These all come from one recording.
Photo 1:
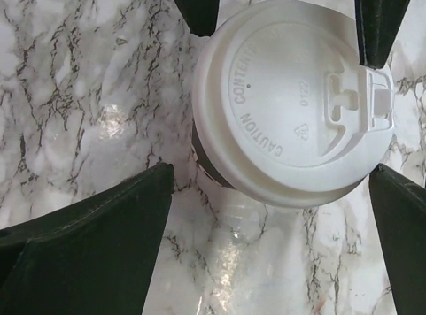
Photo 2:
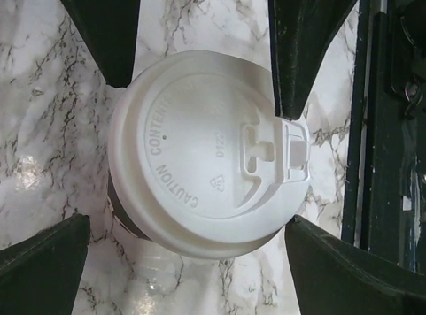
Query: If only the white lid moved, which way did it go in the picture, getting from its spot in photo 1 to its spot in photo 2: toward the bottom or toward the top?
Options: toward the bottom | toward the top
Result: toward the bottom
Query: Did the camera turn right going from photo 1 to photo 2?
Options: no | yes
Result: yes
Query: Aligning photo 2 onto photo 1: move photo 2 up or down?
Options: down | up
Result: up
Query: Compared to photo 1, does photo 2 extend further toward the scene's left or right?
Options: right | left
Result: right
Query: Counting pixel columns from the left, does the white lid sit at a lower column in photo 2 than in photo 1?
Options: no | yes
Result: yes
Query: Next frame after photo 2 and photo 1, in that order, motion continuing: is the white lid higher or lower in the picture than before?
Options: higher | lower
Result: higher
